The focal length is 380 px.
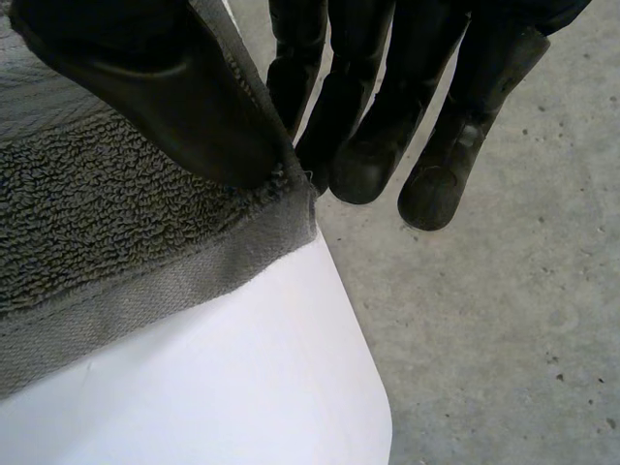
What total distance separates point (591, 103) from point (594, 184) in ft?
0.28

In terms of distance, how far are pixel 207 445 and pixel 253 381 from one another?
5.8 cm

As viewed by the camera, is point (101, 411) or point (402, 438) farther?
point (402, 438)

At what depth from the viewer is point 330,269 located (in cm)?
48.4

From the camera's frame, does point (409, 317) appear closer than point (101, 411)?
No

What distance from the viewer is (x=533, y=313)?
0.45 m

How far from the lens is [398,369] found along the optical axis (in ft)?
1.67

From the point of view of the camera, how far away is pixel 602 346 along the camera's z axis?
0.43 meters

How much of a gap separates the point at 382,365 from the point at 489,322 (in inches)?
5.88

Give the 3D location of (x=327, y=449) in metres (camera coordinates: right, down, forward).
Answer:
(0.018, 0.188, 0.323)

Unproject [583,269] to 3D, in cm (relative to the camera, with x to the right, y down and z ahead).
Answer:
(30.9, 4.5, 42.1)

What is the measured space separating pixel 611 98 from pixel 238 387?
44.8 centimetres

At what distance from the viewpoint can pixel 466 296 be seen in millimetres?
466

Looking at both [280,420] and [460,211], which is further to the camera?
[460,211]

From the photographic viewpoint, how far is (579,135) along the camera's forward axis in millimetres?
399

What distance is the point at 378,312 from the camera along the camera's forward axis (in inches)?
19.82

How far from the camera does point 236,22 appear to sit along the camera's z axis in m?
0.49

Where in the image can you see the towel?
[117,214]
